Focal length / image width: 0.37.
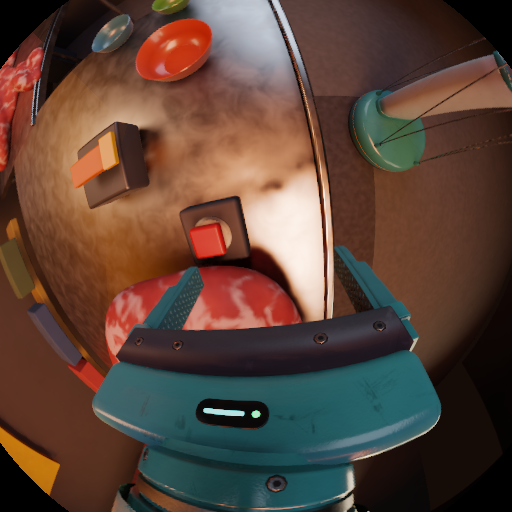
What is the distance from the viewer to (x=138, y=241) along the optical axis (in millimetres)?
389

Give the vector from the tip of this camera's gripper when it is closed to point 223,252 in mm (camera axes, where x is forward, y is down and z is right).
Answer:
(144, -15, -58)

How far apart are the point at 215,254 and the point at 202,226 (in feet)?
0.16

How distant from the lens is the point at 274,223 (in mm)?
354

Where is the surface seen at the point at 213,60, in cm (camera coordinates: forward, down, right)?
(21.7, -36.7, -8.0)

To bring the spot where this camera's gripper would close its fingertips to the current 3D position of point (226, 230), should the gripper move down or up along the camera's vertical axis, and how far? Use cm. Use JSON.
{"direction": "up", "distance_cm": 5.2}

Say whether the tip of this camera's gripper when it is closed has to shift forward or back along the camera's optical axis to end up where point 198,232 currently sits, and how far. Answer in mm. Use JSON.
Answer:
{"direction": "forward", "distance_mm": 131}

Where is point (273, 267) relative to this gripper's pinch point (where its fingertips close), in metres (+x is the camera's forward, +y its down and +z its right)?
(0.242, 0.014, 0.029)

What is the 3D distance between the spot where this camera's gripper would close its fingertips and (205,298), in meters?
0.15

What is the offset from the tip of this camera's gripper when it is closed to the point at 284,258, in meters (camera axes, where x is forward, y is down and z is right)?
(0.232, -0.004, 0.051)

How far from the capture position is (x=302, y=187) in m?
0.32

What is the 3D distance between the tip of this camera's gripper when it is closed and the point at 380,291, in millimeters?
91

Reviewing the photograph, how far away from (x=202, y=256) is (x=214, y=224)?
0.06 meters

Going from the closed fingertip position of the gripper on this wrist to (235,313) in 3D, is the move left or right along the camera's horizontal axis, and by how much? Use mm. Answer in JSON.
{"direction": "left", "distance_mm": 37}

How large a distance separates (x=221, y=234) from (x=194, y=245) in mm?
48

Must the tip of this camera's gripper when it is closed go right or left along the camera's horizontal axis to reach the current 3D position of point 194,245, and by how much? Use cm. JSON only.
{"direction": "left", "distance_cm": 10.5}

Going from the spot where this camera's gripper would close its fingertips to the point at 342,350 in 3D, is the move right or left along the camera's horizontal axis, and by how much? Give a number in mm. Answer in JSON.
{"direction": "right", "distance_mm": 18}

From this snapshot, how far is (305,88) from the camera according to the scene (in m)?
0.22

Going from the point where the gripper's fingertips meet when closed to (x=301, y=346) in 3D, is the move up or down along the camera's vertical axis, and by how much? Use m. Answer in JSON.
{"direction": "down", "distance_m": 0.018}

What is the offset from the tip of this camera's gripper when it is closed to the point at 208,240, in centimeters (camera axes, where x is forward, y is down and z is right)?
(13.6, -3.4, -8.1)
